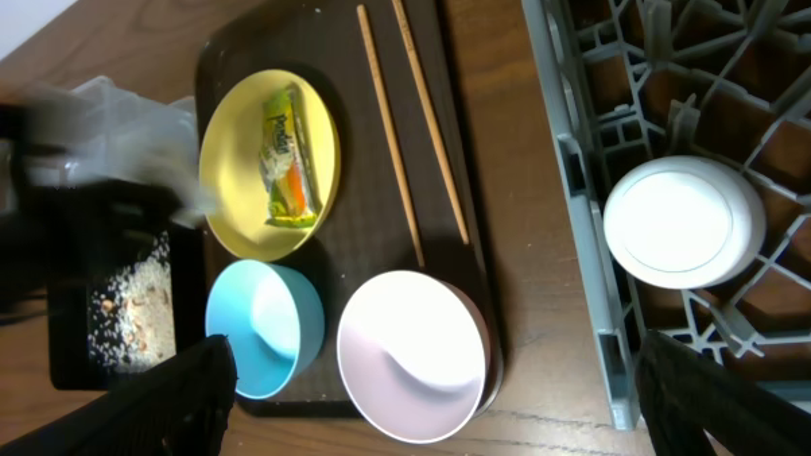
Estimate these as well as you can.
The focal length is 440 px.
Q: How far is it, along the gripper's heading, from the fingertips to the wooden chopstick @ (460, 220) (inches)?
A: 9.1
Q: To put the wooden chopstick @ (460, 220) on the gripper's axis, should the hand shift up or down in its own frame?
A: down
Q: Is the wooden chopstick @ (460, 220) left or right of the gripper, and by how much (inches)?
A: right: 0.9
